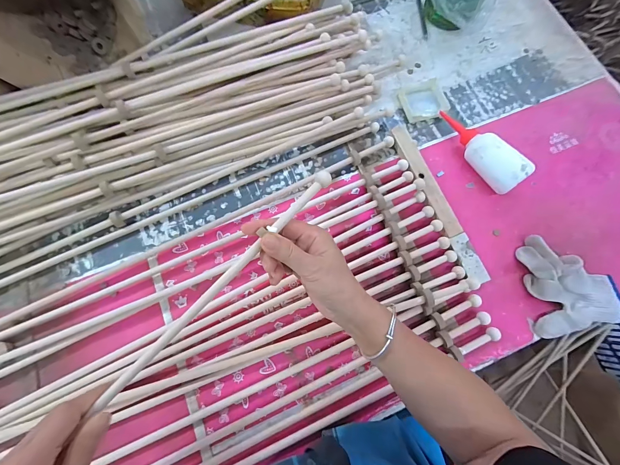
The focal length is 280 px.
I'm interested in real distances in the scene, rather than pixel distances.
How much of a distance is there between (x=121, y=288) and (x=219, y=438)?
255 mm

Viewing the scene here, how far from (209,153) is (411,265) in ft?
1.211

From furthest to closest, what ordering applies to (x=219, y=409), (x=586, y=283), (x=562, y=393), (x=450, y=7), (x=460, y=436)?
(x=562, y=393) > (x=450, y=7) > (x=586, y=283) > (x=219, y=409) > (x=460, y=436)

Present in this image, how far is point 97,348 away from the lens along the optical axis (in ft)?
1.345

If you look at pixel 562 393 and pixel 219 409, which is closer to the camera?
pixel 219 409

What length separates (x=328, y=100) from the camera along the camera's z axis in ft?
1.645

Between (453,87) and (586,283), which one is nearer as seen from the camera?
(586,283)

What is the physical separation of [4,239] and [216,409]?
405 mm

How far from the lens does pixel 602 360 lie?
0.779m

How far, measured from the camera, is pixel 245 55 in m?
0.497

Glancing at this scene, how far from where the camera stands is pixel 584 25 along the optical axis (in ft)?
3.067

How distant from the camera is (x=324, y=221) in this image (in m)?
0.462

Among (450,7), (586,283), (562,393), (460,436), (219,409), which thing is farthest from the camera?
(562,393)

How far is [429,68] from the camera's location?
1.839 ft

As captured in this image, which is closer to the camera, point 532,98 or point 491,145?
point 491,145

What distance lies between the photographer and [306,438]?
14.86 inches

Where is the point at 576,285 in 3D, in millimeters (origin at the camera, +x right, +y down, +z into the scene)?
(408, 81, 436)

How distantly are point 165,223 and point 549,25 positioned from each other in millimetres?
852

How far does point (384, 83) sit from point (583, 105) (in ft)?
1.229

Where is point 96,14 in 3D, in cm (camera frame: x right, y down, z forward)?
(-38.8, -39.5, 51.7)

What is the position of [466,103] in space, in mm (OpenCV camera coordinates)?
(296, -243, 538)

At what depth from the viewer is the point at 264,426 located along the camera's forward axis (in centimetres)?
38.6

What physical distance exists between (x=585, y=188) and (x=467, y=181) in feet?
0.702
